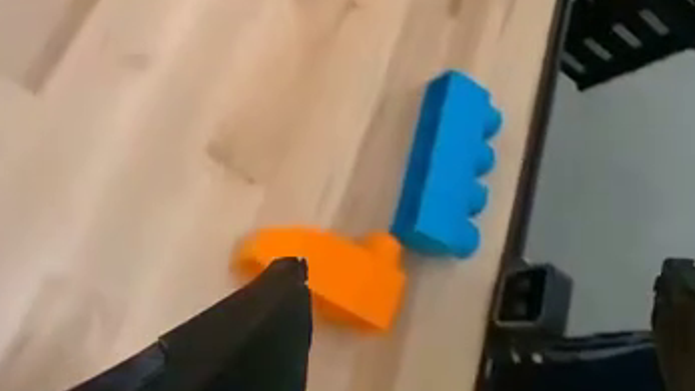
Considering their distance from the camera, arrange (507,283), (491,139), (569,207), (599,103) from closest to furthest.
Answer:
(507,283), (491,139), (569,207), (599,103)

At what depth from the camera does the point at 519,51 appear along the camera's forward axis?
54.7 cm

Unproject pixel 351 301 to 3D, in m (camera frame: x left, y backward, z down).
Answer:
(-0.003, -0.377, 0.061)

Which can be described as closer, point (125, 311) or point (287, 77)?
point (125, 311)

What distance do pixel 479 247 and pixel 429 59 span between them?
0.15 meters

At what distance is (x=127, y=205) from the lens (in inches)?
14.16

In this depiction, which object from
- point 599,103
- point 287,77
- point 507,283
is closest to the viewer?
point 287,77

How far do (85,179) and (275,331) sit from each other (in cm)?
29.4

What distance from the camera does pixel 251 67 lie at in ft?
1.35

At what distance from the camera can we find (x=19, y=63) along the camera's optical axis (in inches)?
13.67

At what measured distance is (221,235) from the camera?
0.38 metres

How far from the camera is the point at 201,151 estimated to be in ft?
1.27

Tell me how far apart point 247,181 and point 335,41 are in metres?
0.12

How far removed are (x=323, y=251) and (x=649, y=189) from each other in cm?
198.3

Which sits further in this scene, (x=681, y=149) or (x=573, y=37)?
(x=681, y=149)

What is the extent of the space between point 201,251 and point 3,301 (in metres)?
0.10

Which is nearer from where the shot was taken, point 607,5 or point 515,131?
point 515,131

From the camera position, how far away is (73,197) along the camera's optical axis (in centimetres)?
34.7

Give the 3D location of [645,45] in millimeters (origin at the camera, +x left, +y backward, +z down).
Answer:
(-364, -748, -183)

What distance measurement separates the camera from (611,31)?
750 millimetres

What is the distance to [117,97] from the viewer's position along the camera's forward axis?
1.208ft

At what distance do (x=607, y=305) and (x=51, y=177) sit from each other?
1.80m

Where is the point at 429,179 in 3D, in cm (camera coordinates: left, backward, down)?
(-5.5, -42.9, -1.1)
